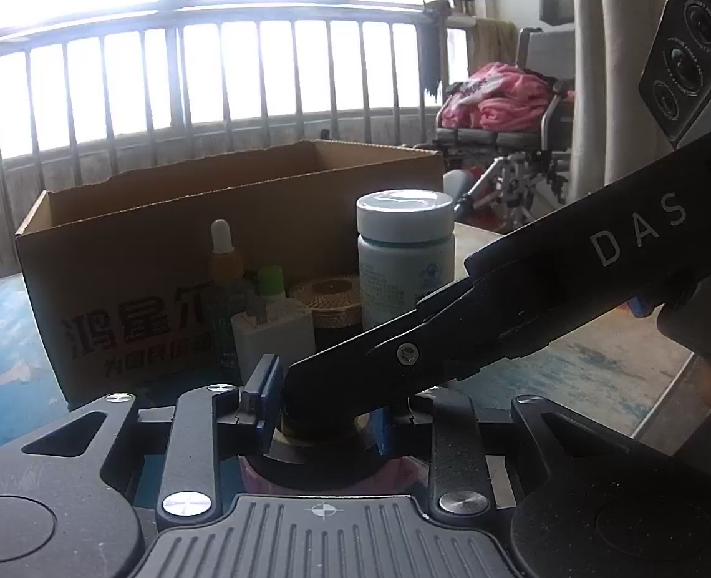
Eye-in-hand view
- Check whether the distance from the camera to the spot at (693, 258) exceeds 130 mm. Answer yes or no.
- No.
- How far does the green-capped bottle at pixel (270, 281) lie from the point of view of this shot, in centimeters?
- It's about 25.9 cm away.
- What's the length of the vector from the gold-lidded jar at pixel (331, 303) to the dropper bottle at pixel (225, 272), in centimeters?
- It's about 6.2 cm.
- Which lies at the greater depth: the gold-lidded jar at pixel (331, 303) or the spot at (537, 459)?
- It would be the gold-lidded jar at pixel (331, 303).
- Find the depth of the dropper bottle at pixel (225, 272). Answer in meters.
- 0.249 m from the camera.
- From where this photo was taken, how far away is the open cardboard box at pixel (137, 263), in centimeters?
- The camera is 24.4 cm from the open cardboard box at pixel (137, 263).
